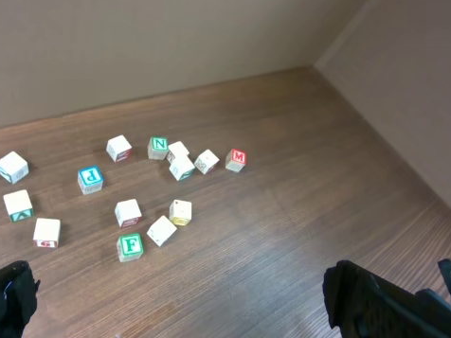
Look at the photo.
Would 'it's to the right of the animal cube at (11, 166)' be a correct hint for locating the bee-and-Y cube at (128, 213) in this photo? Return JSON.
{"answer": "yes"}
To correct an aim that landed on the bee-and-Y cube at (128, 213) when the animal cube at (11, 166) was the target, which way in the image should it move, left or right? Return JSON.
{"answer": "left"}
